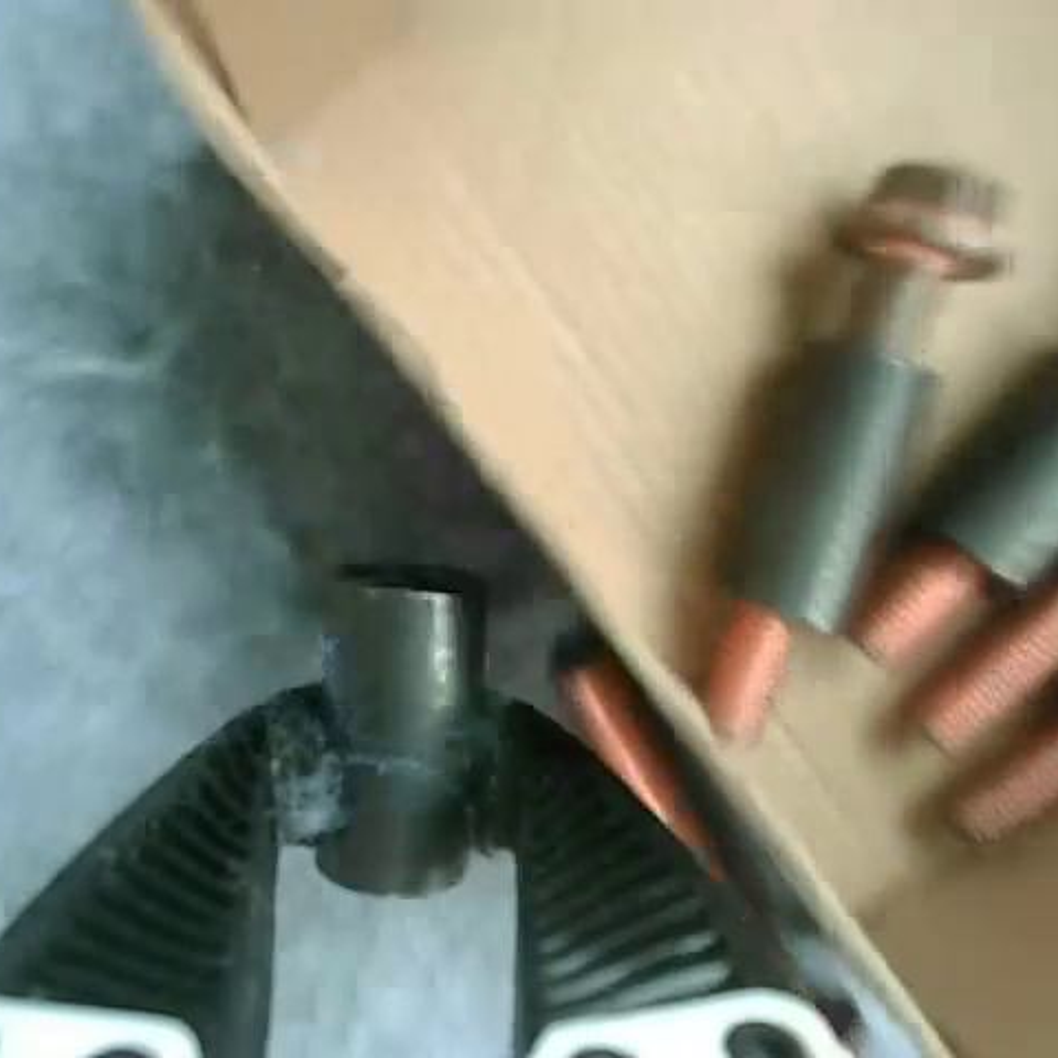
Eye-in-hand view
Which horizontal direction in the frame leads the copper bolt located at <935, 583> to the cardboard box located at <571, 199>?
left
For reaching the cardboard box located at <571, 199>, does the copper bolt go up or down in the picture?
up
